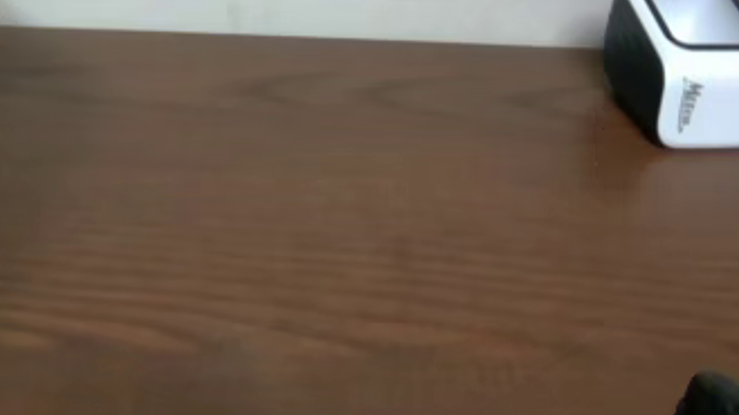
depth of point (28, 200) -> 39.6cm
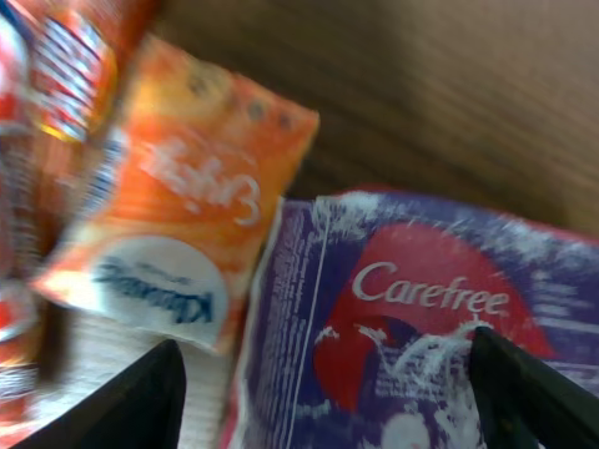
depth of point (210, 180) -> 10.2cm
